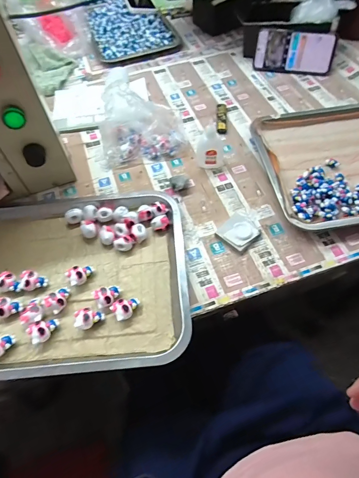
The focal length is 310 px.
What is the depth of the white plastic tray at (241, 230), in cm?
46.3
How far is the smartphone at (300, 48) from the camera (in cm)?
66.9
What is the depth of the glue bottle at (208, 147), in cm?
52.5
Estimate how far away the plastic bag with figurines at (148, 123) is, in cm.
54.7
